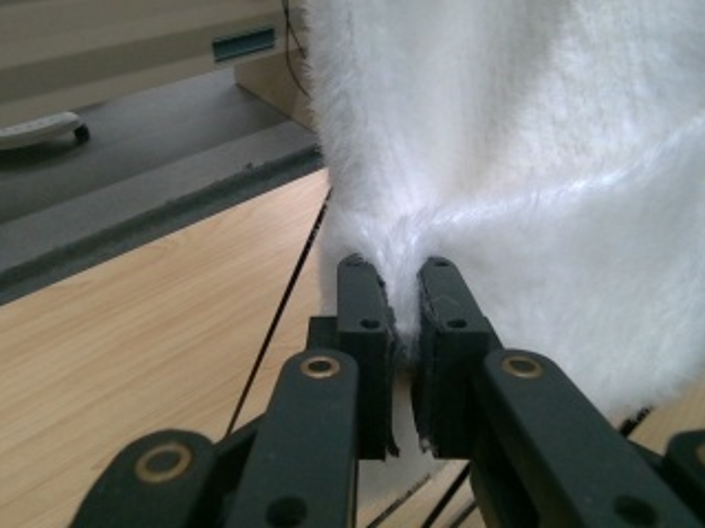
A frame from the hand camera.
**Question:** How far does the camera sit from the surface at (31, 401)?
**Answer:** 33.0 centimetres

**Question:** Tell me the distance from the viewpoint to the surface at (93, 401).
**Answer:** 33.2 centimetres

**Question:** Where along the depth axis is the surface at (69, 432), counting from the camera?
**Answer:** 31.5 centimetres

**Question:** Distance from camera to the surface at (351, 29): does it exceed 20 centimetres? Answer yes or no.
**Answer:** no

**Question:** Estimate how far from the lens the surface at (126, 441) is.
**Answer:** 31.3 centimetres

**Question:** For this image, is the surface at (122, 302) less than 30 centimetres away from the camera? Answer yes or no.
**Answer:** no

